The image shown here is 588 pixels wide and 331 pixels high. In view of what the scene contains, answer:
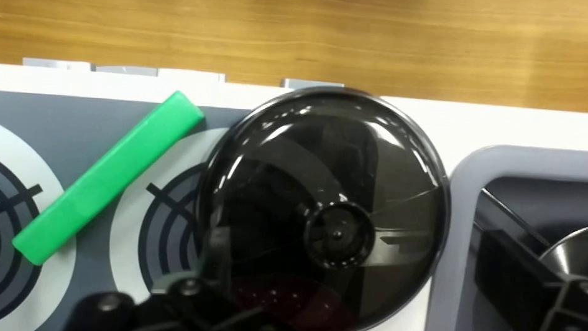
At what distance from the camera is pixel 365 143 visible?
0.210 meters

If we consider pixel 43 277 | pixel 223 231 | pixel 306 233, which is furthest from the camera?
pixel 43 277

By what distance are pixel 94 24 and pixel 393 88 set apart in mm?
473

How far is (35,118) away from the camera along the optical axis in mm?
195

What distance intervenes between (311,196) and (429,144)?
6.0 cm

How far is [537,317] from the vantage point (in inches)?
5.10

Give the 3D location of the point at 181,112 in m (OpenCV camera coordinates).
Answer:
(-0.047, -0.022, 0.188)

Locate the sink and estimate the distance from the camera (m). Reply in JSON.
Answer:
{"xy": [460, 212], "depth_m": 0.227}

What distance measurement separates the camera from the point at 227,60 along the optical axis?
71.5 centimetres

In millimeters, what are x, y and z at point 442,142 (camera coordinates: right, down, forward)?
(72, -11, 225)

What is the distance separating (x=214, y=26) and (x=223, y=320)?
0.665m

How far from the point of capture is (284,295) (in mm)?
211

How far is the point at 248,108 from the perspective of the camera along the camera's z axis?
0.210 m

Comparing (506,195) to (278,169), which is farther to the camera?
(506,195)

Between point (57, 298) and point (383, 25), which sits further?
point (383, 25)

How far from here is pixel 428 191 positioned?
21.5cm

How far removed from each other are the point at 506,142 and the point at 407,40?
558 millimetres

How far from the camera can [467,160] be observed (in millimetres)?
225
